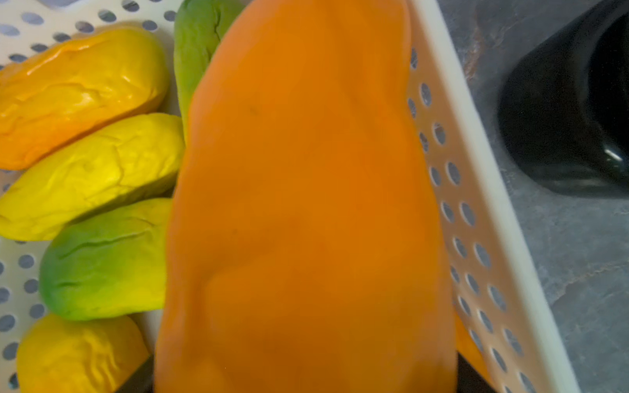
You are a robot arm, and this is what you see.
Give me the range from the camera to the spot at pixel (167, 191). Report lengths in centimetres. It's about 14.1 cm away.
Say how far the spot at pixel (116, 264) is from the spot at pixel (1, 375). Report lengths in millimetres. My estimate is 93 mm.
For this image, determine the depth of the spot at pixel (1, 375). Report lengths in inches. 5.3 in or so.
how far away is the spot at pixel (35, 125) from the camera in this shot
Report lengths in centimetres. The spot at pixel (35, 125) sits about 12.1 cm away.
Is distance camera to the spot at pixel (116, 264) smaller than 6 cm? no
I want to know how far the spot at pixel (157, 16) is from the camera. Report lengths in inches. 5.0 in or so.
